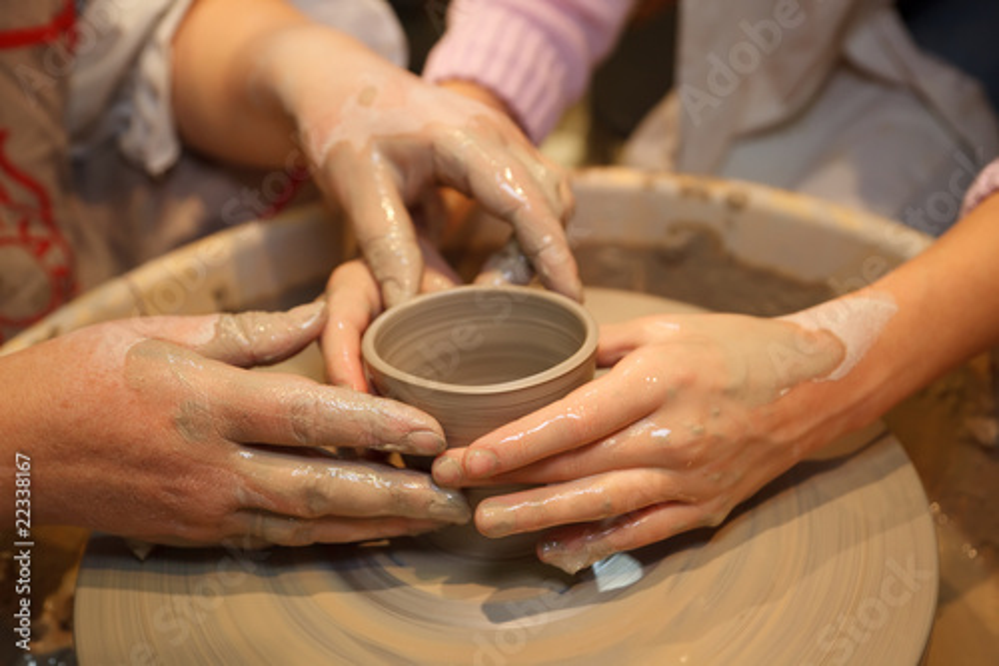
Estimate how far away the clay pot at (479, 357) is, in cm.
58.4
